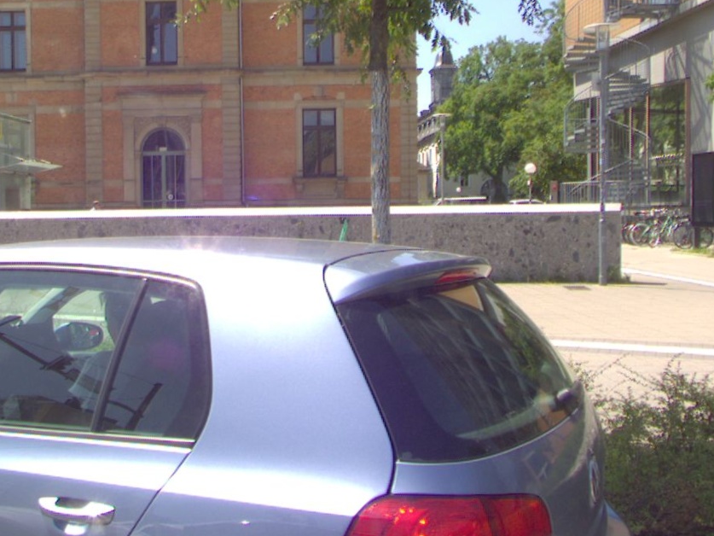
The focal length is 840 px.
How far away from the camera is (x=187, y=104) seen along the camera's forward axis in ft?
104

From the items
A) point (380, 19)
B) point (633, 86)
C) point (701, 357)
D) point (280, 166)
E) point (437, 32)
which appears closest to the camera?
point (380, 19)

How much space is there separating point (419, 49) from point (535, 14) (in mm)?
887

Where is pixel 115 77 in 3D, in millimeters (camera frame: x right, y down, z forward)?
(-9399, -7100, 31258)

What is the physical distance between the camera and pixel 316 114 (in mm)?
33498

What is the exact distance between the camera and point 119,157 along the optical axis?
31.6m

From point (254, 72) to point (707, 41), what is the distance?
15607mm

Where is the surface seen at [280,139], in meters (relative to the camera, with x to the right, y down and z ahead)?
(-3.12, -4.90, 33.01)

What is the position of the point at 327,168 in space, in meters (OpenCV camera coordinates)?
(-1.44, -4.35, 38.50)

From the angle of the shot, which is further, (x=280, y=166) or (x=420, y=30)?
(x=280, y=166)

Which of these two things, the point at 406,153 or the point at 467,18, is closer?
the point at 467,18

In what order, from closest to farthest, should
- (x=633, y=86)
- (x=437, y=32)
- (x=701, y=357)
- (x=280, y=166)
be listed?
1. (x=437, y=32)
2. (x=701, y=357)
3. (x=633, y=86)
4. (x=280, y=166)

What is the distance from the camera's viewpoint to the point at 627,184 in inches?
1180

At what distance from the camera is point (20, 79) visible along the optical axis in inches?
1240

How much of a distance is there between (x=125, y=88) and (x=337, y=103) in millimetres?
8346

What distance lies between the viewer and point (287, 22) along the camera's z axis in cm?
499

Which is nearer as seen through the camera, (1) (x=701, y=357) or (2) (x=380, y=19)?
(2) (x=380, y=19)

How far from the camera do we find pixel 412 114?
33.5 metres

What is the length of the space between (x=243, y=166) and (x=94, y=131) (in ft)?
19.8

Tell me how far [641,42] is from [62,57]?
22396mm

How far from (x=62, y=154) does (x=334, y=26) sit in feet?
97.1

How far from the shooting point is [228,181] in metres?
32.1

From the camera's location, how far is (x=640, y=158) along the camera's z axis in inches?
1193
